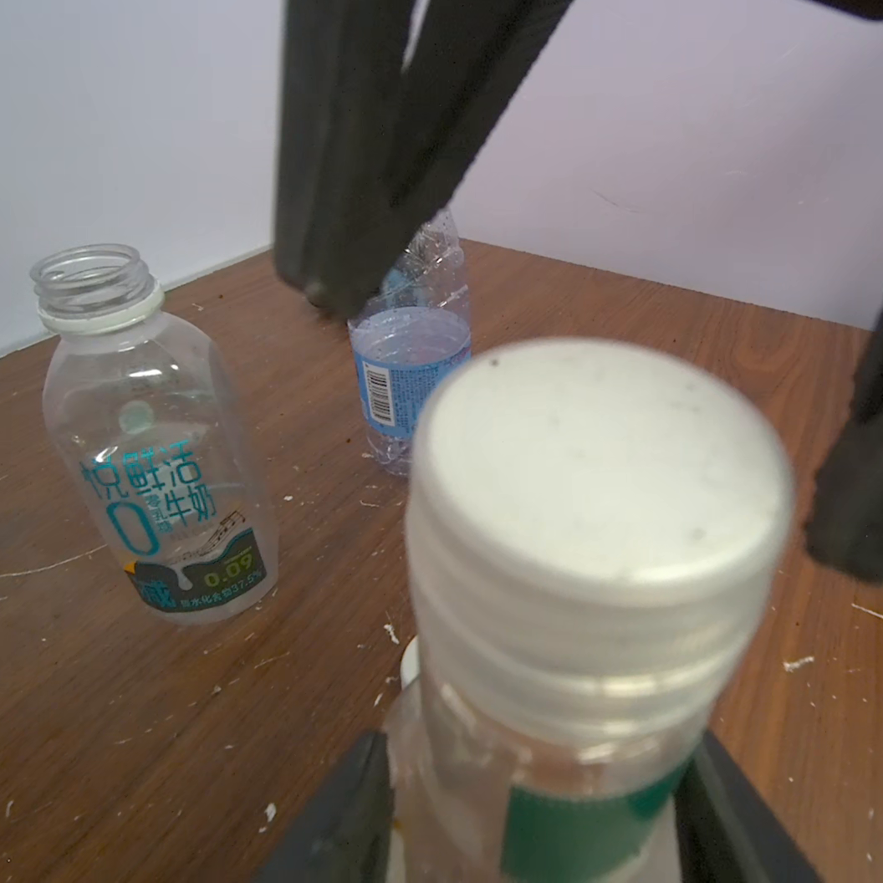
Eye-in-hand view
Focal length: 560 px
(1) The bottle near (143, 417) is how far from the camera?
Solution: Around 21.8 centimetres
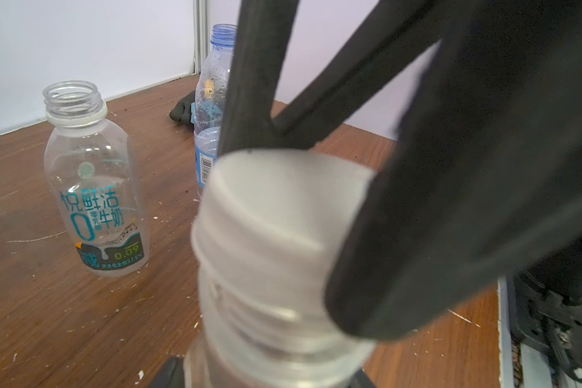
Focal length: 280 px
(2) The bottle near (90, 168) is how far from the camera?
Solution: Around 21.7 centimetres
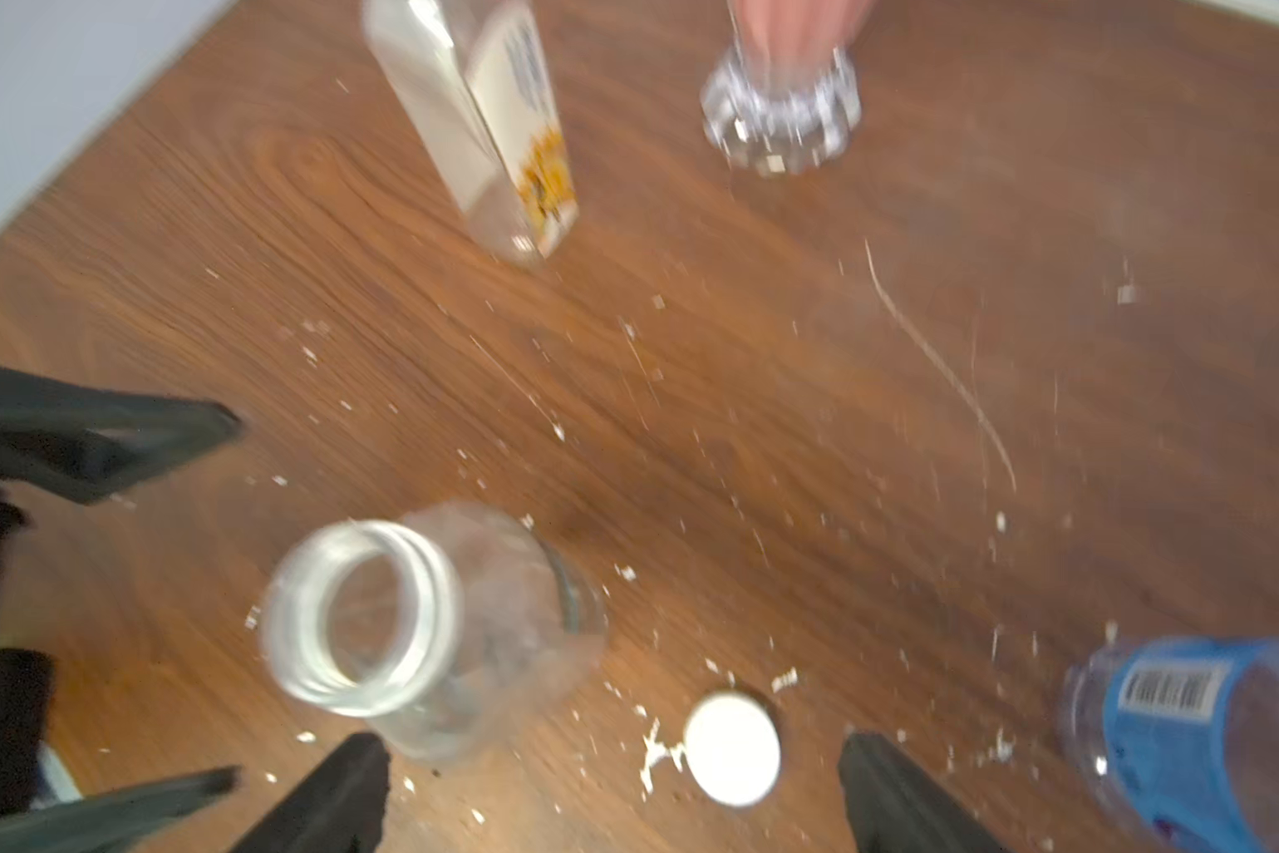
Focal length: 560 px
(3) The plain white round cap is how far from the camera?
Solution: Around 24.8 centimetres
